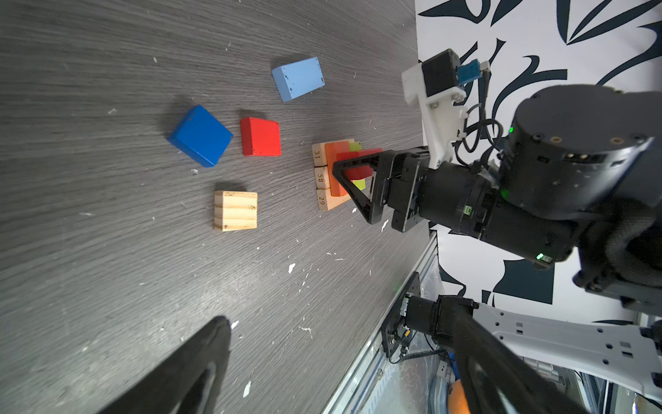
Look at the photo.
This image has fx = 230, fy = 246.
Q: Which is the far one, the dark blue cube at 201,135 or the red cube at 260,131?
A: The red cube
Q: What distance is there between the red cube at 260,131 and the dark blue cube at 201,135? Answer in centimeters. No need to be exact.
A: Around 5 centimeters
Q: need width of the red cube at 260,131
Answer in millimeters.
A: Around 32 millimeters
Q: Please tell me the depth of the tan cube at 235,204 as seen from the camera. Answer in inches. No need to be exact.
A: Around 7 inches
